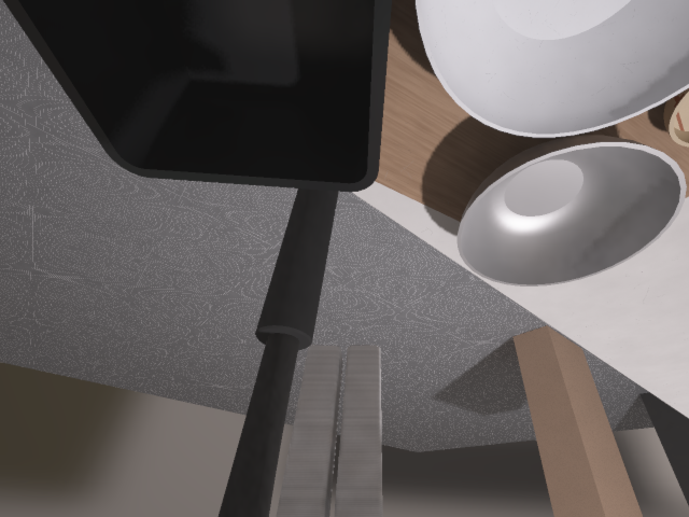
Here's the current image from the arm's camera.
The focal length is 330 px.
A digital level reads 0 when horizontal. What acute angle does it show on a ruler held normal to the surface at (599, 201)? 51 deg
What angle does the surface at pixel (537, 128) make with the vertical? 22 deg
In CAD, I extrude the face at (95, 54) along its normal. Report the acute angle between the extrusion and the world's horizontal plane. 0 deg
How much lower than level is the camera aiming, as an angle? 38 deg
